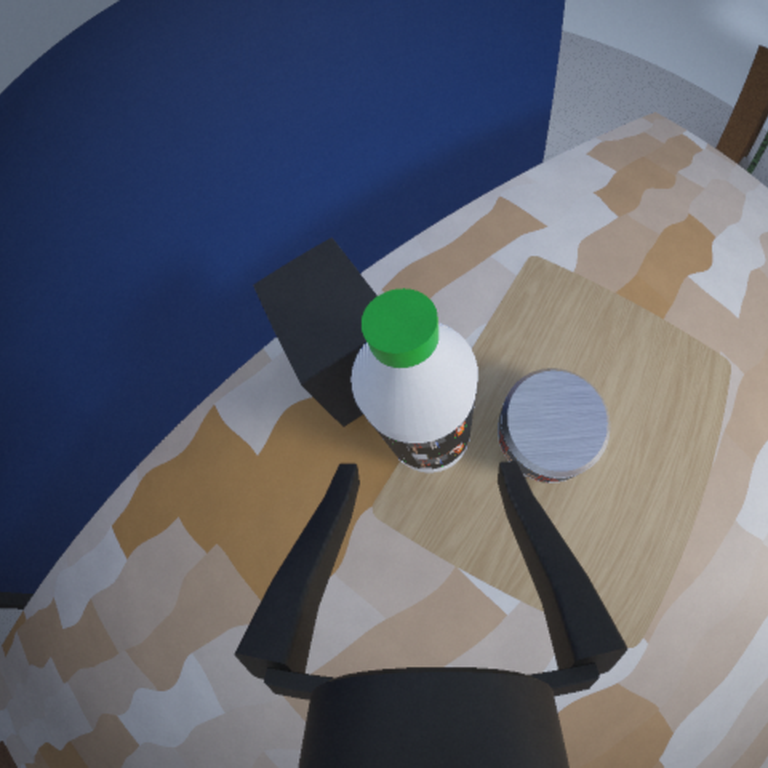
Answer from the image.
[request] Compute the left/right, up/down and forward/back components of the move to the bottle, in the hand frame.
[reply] left by 0.3 cm, up by 4.6 cm, forward by 0.1 cm
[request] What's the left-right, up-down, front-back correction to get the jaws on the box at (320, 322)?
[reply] left by 7.0 cm, up by 5.7 cm, forward by 8.4 cm
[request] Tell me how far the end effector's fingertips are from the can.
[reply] 11.9 cm
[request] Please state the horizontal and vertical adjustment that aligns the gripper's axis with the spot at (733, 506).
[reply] right by 28.0 cm, down by 8.9 cm
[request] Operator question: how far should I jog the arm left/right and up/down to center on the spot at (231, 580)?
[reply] left by 17.1 cm, down by 14.4 cm
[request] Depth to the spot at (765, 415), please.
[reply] 27.0 cm
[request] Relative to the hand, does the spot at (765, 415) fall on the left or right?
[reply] right
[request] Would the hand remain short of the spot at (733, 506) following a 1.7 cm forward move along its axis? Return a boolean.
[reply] true
